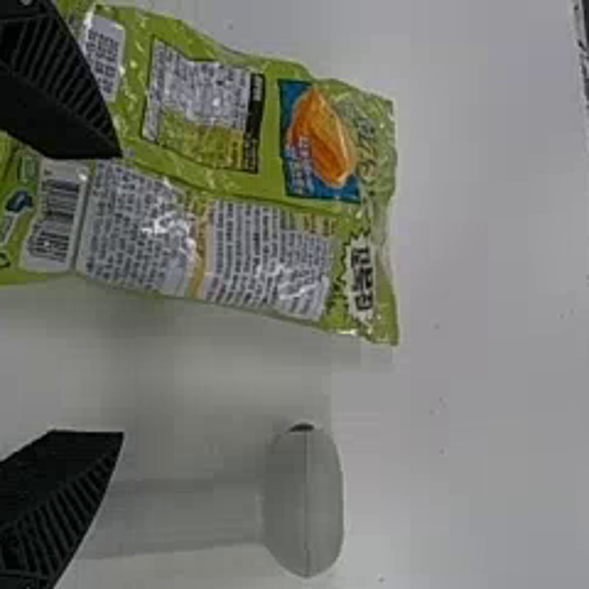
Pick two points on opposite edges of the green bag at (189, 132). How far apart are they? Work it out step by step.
Physical size ≈ 14.0 cm
Edge pixels: (169, 296), (202, 35)
Size in pixels = sqrt((202 - 169)^2 + (296 - 35)^2) = 263 px
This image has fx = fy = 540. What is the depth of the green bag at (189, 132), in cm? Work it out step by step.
Distance = focal length * physical size / size in pixels = 540 * 14.0 / 263 = 28.7 cm
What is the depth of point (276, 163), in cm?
29.0
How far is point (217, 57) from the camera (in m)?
0.284
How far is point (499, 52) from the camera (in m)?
0.487
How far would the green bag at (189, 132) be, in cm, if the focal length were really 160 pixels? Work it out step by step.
Distance = focal length * physical size / size in pixels = 160 * 14.0 / 263 = 8.5 cm
